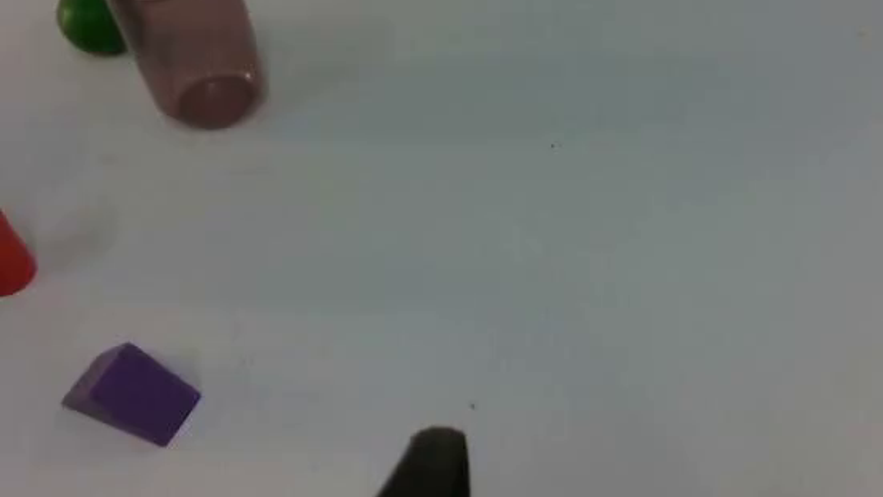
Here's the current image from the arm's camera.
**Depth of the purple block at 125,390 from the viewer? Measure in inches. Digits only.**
16.7

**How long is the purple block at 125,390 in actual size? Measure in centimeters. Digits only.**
4.7

